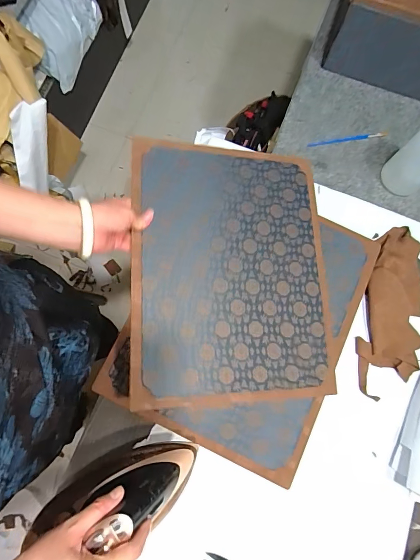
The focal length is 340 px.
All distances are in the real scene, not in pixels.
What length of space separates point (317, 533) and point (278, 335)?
32.5cm

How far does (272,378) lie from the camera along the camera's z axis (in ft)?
1.708

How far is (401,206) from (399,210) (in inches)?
0.51

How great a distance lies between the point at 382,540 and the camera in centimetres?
54.2

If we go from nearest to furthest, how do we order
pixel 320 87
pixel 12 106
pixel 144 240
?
pixel 144 240 → pixel 320 87 → pixel 12 106

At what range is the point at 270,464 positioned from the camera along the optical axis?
526 mm

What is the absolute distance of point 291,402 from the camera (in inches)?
21.00

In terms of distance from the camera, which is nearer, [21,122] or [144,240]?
[144,240]

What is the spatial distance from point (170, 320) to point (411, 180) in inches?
19.58

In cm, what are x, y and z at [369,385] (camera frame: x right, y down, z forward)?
(28.0, 18.6, 59.0)

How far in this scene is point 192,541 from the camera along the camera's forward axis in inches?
20.96

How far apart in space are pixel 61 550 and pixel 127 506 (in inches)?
2.92

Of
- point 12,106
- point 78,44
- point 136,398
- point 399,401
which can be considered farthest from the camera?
point 78,44

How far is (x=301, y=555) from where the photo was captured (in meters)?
0.530

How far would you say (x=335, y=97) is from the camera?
683 mm

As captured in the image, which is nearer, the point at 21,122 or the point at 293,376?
the point at 293,376

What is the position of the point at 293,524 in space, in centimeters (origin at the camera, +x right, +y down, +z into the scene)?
(13.5, 39.6, 54.5)

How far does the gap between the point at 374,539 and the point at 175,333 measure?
464mm

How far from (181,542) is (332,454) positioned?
28.2cm

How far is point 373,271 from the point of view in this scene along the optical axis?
610 mm

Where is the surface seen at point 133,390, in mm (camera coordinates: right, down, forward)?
(-107, 155, 470)

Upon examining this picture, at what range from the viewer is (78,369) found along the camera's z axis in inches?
19.09

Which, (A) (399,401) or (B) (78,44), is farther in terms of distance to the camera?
(B) (78,44)
